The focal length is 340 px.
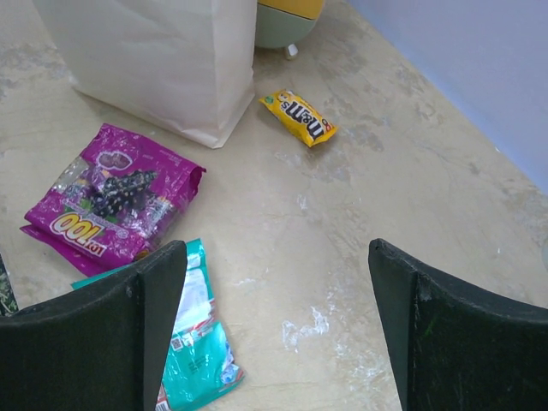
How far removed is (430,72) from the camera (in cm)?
61.0

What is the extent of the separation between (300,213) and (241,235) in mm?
85

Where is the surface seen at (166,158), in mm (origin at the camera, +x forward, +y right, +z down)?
(402, -135, -61)

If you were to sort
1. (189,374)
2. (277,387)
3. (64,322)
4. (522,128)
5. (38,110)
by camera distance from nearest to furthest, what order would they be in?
1. (64,322)
2. (189,374)
3. (277,387)
4. (38,110)
5. (522,128)

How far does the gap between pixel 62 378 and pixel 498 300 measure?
9.7cm

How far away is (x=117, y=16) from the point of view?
1.044 ft

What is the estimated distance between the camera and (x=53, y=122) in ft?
1.58

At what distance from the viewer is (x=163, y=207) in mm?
381

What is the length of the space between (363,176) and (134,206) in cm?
31.5

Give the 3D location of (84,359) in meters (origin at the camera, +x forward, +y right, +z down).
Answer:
(0.072, -0.042, 0.032)

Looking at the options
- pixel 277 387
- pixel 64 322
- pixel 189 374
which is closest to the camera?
pixel 64 322

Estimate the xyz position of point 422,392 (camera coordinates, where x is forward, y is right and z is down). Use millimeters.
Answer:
(95, 41, 52)

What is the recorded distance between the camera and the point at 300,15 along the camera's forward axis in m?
0.50

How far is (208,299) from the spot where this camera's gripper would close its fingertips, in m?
0.25

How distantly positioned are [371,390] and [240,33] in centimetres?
42.9

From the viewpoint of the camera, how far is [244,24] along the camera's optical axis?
1.245ft

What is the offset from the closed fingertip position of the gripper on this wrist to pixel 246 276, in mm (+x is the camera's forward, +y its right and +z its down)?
(265, -40, 67)

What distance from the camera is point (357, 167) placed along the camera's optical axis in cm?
50.6

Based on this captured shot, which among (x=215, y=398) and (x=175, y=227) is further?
(x=175, y=227)

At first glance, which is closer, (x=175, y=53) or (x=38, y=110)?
(x=175, y=53)

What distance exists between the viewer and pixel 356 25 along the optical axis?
2.155 feet

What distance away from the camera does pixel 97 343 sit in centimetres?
7.7

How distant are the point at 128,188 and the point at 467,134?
0.53 m

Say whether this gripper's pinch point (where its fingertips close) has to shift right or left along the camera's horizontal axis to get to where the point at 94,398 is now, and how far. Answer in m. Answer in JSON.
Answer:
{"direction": "left", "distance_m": 0.042}

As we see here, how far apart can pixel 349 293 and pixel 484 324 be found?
366mm

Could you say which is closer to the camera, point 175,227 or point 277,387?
point 277,387

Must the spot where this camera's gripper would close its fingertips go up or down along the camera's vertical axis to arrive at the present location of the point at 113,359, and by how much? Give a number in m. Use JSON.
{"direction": "down", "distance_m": 0.022}
